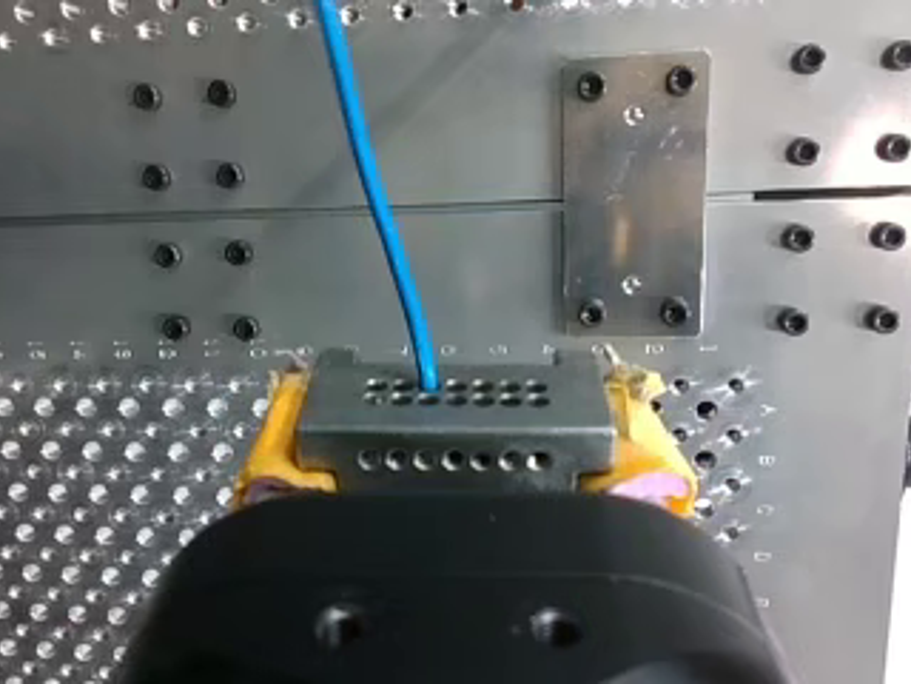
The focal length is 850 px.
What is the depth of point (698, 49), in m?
0.316
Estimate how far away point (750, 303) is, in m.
0.338
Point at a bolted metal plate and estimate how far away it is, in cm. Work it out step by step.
Position in the image: (636, 195)
Endpoints: (631, 335), (635, 56)
Span in the image = √((635 - 631)² + (335 - 56)²) = 279 px
Real span ≈ 10.7 cm
Depth = focal length · real span / span in the image = 850 · 10.7 / 279 = 32.6 cm
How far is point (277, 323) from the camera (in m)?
0.353
